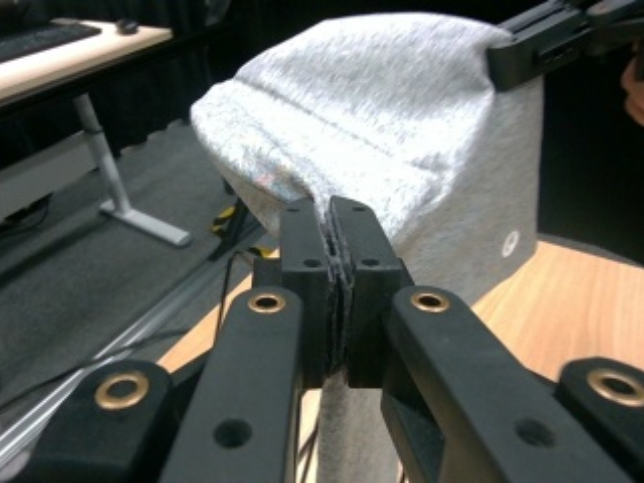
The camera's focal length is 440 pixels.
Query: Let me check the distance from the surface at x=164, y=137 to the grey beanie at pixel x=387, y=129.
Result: 247.3 cm.
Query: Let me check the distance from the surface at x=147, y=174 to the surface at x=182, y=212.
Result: 42.9 cm.
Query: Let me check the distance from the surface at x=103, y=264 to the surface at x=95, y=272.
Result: 4.9 cm.
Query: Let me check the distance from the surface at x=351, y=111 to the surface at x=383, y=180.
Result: 3.8 cm.
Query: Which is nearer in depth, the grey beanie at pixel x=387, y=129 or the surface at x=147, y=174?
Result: The grey beanie at pixel x=387, y=129.
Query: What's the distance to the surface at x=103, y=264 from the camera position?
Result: 157.6 cm.
